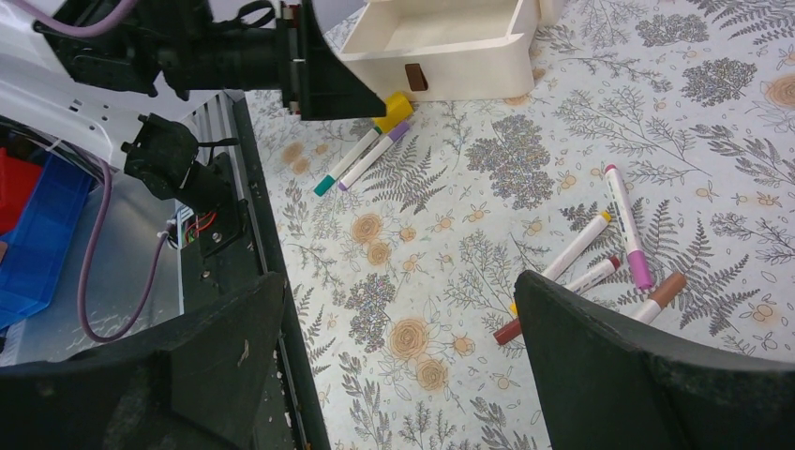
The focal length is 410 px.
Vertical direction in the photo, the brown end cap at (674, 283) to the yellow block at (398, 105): up.
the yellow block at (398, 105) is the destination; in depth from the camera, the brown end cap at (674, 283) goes farther
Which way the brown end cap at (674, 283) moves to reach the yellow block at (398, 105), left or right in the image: left.
